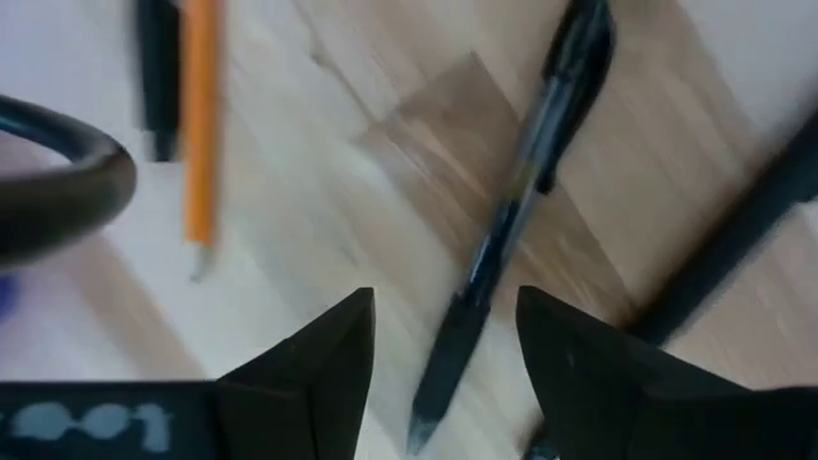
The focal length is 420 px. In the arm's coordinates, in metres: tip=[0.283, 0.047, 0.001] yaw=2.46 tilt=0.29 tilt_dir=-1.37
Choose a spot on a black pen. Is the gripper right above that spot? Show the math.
Black pen: pixel (575, 69)
Where the gripper would land: (452, 300)
Offset right in the image ≈ 0.028 m
Offset up in the image ≈ 0.059 m
Image right, in the arm's axes = (cos(yaw), sin(yaw)) = (cos(2.46), sin(2.46)) = (-0.777, 0.630)
Image up, in the arm's axes = (-sin(yaw), cos(yaw)) = (-0.630, -0.777)
Move = offset right × image right + offset up × image up = 0.028 × (-0.777, 0.630) + 0.059 × (-0.630, -0.777) = (-0.059, -0.028) m
New position = tip + move = (0.283, 0.047) + (-0.059, -0.028) = (0.224, 0.019) m
Distance to move = √((-0.059)² + (-0.028)²) = 0.065 m
Lined up (within 0.02 m)? 0.065 ≥ 0.02, so no
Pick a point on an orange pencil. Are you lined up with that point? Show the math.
Orange pencil: pixel (200, 38)
Where the gripper would land: (452, 300)
Offset right in the image ≈ -0.070 m
Offset up in the image ≈ 0.072 m
Image right, in the arm's axes = (cos(yaw), sin(yaw)) = (cos(2.46), sin(2.46)) = (-0.777, 0.630)
Image up, in the arm's axes = (-sin(yaw), cos(yaw)) = (-0.630, -0.777)
Move = offset right × image right + offset up × image up = -0.070 × (-0.777, 0.630) + 0.072 × (-0.630, -0.777) = (0.009, -0.100) m
New position = tip + move = (0.283, 0.047) + (0.009, -0.100) = (0.292, -0.053) m
Distance to move = √(0.009² + (-0.100)²) = 0.100 m
Lined up (within 0.02 m)? 0.100 ≥ 0.02, so no
